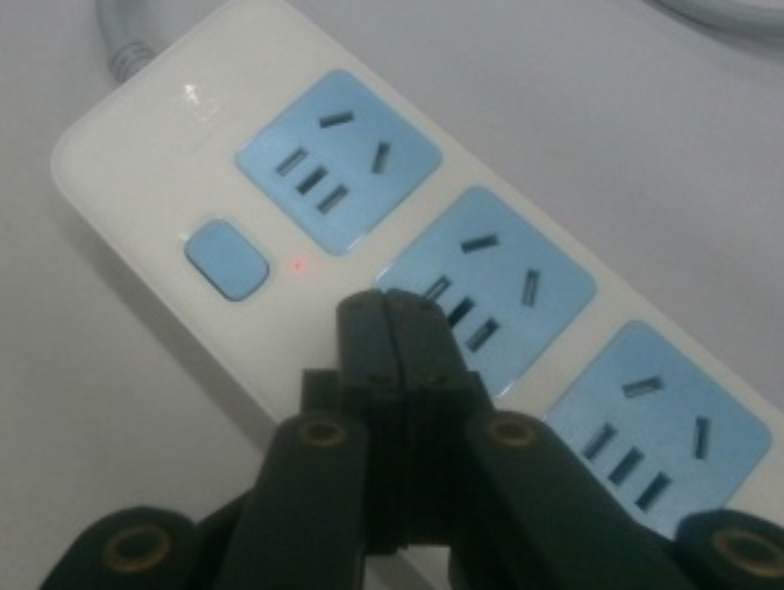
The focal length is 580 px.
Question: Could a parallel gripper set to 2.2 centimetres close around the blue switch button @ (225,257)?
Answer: yes

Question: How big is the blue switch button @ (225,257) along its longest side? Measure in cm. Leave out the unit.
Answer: 1.7

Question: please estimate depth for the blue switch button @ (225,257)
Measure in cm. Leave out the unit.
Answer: 12.1

